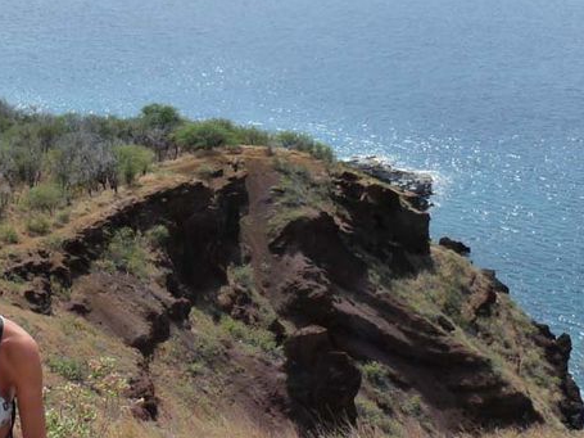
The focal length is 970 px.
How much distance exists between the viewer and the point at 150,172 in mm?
23109

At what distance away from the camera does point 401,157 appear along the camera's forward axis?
46204 mm

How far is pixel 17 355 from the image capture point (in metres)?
3.48

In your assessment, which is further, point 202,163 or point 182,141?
point 182,141

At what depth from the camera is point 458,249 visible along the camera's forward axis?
3537 cm

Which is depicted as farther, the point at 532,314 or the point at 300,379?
the point at 532,314

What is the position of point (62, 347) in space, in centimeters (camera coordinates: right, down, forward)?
(-358, 201, 1491)

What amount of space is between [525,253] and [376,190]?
485 inches

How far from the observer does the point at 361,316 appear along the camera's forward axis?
23529 millimetres

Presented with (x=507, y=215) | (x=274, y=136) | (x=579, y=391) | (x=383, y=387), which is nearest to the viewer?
(x=383, y=387)

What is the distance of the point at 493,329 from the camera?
1069 inches

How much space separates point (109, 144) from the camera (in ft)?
89.7

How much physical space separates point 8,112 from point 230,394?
19941 mm

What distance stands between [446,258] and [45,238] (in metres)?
13.8

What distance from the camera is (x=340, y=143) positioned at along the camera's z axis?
47.2 m

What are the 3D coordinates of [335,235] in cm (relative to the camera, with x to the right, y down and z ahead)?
(105, 41, 2438)

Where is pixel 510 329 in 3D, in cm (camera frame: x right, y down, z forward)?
(592, 302, 2770)

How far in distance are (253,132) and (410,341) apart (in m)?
10.7

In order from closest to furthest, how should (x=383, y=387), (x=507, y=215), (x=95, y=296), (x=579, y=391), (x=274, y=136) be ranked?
1. (x=95, y=296)
2. (x=383, y=387)
3. (x=579, y=391)
4. (x=274, y=136)
5. (x=507, y=215)

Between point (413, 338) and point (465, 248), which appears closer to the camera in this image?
point (413, 338)

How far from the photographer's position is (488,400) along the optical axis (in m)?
23.6

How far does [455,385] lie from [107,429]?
54.4 ft

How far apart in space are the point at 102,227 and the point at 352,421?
6830 mm
